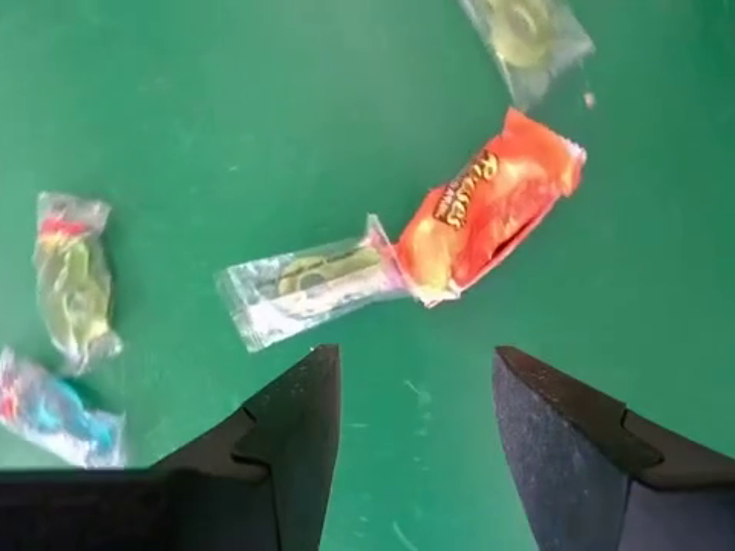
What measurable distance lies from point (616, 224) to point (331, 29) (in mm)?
138

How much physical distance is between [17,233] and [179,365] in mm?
88

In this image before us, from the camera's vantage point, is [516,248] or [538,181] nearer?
[538,181]

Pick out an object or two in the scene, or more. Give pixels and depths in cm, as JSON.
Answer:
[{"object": "orange-red sweet", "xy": [493, 199], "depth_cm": 18.6}]

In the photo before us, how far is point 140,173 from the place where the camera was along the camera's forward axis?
20.5 cm

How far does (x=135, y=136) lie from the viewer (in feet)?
0.67

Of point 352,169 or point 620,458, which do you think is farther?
point 352,169

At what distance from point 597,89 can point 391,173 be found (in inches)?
3.44

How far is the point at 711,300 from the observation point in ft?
0.67

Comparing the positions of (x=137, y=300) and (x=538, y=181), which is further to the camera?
(x=137, y=300)

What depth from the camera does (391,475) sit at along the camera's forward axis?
0.22 meters

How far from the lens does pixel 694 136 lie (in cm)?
19.5

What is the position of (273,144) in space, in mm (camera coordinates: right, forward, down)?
(-38, 201, -53)

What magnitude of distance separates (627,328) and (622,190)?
58 millimetres

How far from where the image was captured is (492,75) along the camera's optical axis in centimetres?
19.3

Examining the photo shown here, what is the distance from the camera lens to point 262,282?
20.9cm

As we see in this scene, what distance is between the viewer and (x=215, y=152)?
0.665ft

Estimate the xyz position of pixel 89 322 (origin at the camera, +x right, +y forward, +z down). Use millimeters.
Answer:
(-120, 214, 20)
